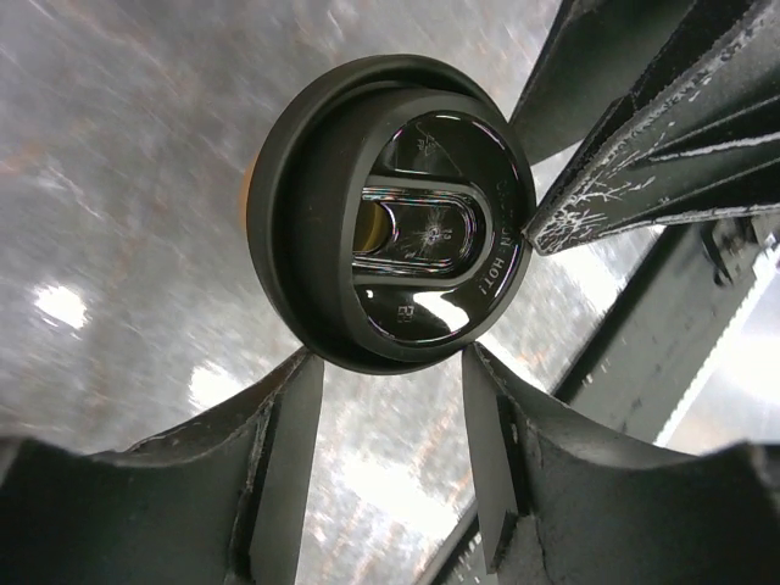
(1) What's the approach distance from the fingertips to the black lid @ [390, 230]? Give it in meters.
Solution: 0.009
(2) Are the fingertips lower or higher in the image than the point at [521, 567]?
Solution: higher
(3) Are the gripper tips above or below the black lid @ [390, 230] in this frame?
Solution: below
